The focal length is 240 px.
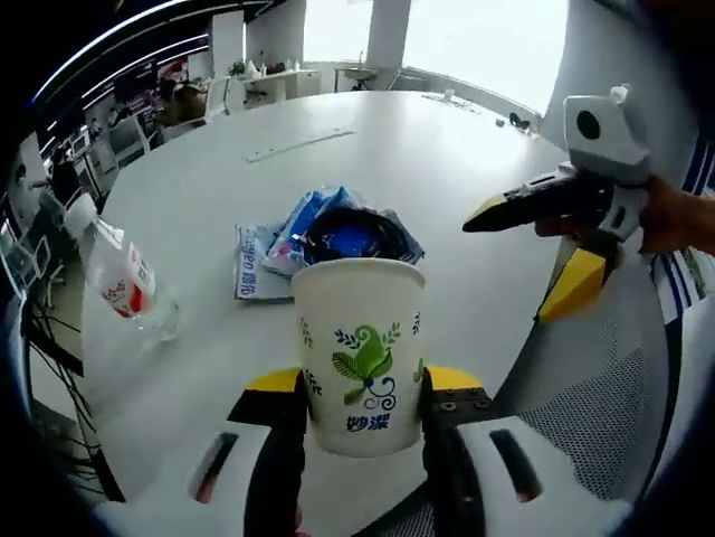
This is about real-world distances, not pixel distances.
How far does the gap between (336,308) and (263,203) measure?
313 mm

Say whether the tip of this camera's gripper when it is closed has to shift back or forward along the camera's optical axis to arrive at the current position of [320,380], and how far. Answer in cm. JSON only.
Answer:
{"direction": "back", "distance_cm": 4.0}

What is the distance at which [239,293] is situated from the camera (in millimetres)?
214

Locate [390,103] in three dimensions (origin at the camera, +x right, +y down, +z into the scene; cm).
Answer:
(11.7, -74.3, 88.5)

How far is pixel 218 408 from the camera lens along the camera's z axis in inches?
6.00

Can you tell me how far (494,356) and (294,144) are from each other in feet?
1.812

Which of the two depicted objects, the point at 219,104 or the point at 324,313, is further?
the point at 219,104

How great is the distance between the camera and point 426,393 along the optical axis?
8.8 centimetres

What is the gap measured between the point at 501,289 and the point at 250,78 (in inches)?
138.77

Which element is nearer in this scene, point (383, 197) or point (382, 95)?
point (383, 197)

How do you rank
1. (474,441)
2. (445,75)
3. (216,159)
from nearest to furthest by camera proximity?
(474,441)
(216,159)
(445,75)

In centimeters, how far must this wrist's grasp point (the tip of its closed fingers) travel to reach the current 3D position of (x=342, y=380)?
4.6

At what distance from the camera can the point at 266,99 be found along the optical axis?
3.489m

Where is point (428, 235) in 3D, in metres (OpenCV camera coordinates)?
(0.087, -0.042, 0.313)

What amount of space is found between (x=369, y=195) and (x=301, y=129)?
1.248ft

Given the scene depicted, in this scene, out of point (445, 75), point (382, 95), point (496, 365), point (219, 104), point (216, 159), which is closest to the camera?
point (496, 365)

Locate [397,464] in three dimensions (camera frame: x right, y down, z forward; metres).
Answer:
(0.027, 0.162, 0.141)

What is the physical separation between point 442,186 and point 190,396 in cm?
48.7

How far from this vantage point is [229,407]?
0.156m

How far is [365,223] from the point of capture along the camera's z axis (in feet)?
0.940

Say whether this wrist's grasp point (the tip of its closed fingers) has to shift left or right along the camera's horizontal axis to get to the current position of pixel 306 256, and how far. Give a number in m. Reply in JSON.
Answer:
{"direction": "left", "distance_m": 0.053}

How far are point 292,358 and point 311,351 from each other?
0.127 m

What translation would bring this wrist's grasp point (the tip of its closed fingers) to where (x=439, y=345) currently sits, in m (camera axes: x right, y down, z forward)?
(0.076, 0.027, 0.090)

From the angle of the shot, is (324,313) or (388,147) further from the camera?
(388,147)

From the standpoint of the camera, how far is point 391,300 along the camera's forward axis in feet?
0.283

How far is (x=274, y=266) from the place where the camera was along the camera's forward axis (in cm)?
23.8

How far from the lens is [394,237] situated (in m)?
0.271
